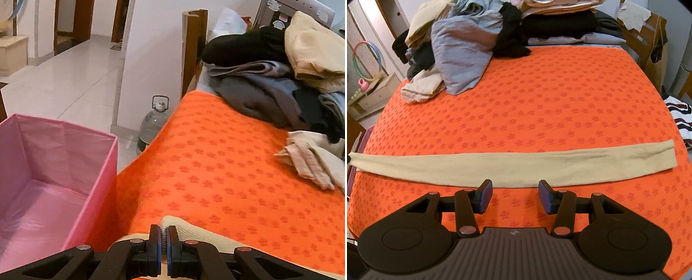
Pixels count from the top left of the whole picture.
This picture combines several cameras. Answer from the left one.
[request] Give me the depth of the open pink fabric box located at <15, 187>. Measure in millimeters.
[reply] 523 millimeters
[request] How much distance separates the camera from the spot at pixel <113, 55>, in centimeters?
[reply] 274 centimeters
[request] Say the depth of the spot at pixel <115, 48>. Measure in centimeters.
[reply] 297 centimeters
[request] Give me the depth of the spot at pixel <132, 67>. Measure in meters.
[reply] 1.27 meters
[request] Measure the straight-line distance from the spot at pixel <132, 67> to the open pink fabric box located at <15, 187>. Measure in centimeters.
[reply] 92 centimeters
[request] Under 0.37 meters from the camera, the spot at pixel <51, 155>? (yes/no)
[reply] no
